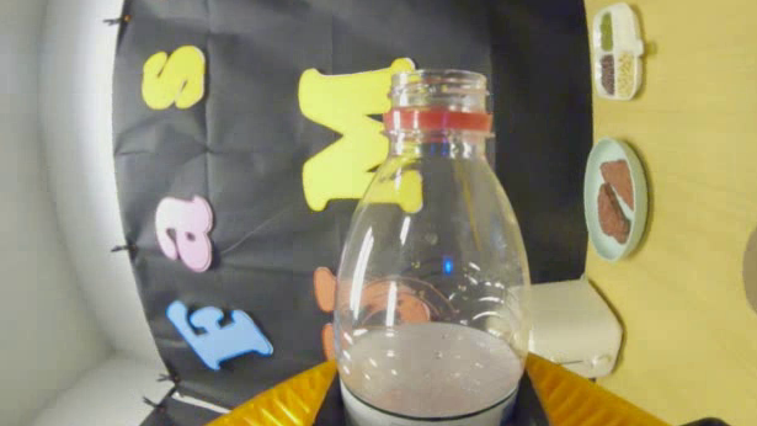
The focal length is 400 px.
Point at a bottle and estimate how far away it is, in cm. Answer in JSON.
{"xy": [436, 278], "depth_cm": 10.0}
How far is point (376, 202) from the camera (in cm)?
10.8
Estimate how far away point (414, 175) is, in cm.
10.5
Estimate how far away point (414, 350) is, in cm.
9.8
